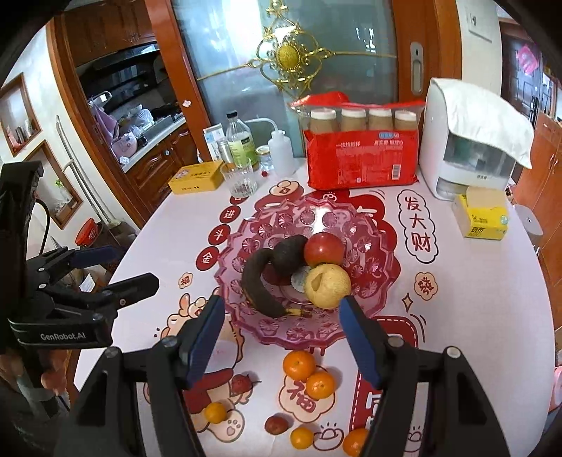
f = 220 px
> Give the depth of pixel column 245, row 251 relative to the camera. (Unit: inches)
roughly 14.9 in
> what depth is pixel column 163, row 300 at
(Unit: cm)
roughly 39.2 cm
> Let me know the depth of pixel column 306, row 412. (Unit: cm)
roughly 23.1 cm
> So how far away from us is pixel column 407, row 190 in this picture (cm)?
roughly 47.1 cm
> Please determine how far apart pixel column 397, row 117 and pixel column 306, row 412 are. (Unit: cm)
roughly 58.3 cm
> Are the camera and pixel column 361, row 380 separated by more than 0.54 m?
no
